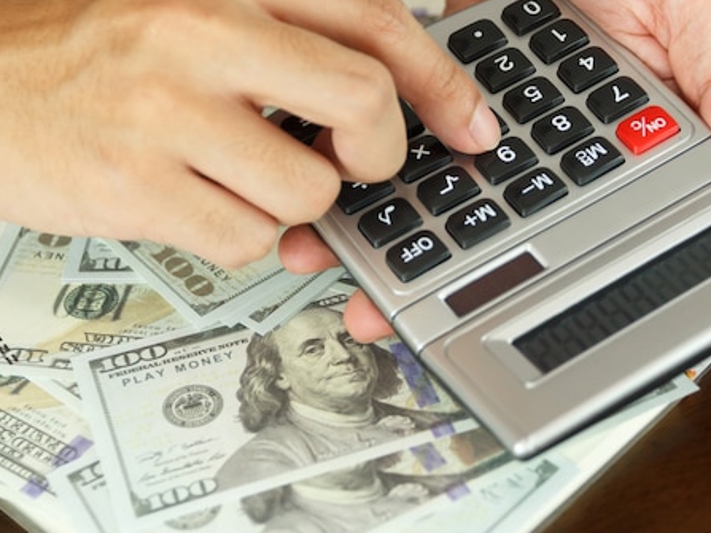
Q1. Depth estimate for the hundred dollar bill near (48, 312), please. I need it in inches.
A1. Around 23.9 in.

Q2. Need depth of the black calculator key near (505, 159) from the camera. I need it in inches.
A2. 22.7 in.

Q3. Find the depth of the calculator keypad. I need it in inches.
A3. 22.7 in, roughly.

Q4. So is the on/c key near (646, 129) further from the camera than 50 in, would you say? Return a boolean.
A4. false

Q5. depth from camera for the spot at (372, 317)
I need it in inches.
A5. 22.2 in or so.

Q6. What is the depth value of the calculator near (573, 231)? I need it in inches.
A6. It's 22.0 in away.

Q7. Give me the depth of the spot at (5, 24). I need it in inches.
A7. That's 22.1 in.

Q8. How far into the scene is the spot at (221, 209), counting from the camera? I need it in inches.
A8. Depth: 21.2 in.

